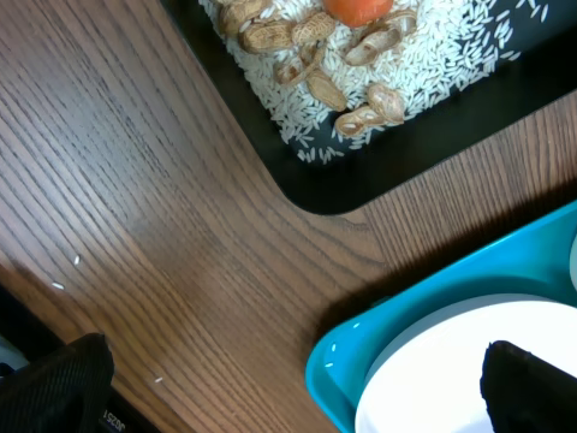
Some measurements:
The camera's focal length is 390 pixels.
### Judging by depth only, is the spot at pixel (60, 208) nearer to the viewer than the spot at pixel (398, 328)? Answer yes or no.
yes

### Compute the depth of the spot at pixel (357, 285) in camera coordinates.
It's 0.241 m away.

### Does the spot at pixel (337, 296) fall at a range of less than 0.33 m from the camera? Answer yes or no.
yes

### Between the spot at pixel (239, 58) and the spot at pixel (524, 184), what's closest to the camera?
That would be the spot at pixel (239, 58).

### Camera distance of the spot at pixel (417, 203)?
I'd say 0.219 m.

